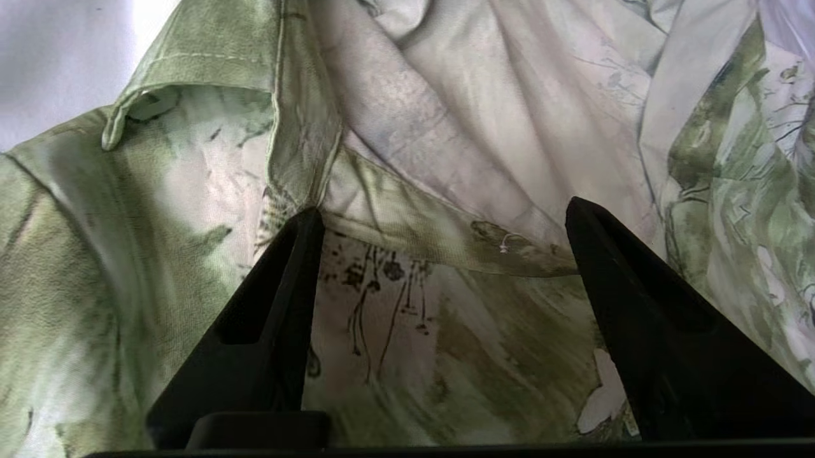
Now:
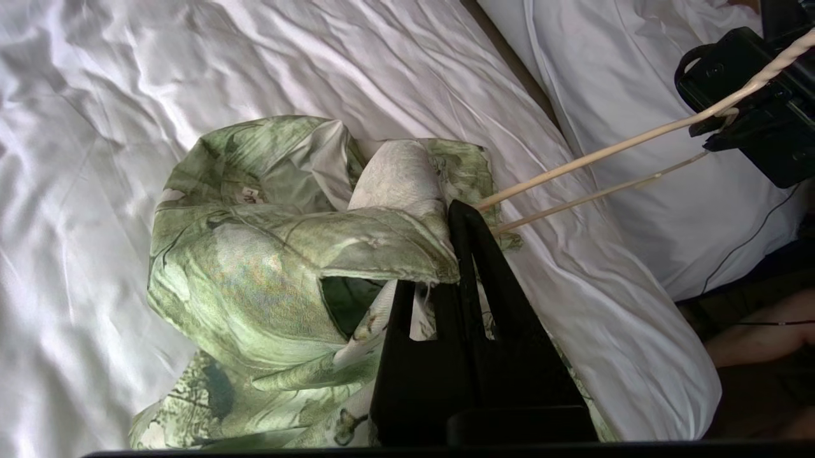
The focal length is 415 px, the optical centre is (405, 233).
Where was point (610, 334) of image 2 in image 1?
out of view
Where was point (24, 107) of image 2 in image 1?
out of view
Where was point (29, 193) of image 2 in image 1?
out of view
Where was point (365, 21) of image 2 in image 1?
out of view
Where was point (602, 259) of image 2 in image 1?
out of view
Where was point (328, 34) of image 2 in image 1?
out of view
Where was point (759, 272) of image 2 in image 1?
out of view
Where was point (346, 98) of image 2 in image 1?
out of view
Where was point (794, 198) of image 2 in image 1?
out of view
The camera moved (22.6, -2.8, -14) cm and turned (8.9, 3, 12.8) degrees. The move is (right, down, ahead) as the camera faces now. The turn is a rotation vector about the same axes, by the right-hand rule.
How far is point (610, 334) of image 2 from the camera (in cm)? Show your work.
In image 1: out of view, so can't triangulate
Estimated depth ~ 51.8 cm
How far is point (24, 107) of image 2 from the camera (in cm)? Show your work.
In image 1: out of view, so can't triangulate
Estimated depth ~ 33.1 cm
